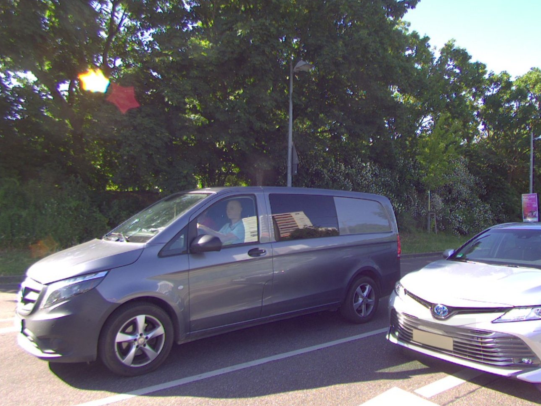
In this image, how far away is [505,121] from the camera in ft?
88.9

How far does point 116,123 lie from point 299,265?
29.0 ft

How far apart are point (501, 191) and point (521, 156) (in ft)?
21.4

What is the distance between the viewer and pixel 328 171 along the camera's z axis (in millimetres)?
19847

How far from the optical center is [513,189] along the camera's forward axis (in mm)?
28559

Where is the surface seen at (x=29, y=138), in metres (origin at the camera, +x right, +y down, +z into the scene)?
(-8.84, -2.28, 16.04)

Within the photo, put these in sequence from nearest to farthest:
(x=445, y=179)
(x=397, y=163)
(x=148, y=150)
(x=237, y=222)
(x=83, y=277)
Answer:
1. (x=83, y=277)
2. (x=237, y=222)
3. (x=148, y=150)
4. (x=445, y=179)
5. (x=397, y=163)

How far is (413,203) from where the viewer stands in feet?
78.4

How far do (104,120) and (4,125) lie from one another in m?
5.57

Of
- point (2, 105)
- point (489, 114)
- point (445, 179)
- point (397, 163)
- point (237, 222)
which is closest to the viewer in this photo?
point (237, 222)

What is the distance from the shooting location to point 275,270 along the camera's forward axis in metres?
4.89

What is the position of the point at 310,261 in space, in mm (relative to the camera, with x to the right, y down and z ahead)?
(505, 707, 5183)

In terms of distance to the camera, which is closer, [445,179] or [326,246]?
[326,246]

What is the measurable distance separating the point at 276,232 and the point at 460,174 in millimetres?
24139

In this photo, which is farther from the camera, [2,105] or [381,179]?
[381,179]

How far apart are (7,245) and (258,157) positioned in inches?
320

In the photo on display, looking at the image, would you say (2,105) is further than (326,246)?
Yes

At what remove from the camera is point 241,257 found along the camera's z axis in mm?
4654

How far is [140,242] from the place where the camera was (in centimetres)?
427

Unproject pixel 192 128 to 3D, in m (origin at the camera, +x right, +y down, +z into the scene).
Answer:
(-2.41, -2.23, 13.25)

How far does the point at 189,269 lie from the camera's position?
4.32 metres

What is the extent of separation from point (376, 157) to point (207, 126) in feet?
48.3

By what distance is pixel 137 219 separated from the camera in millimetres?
5536
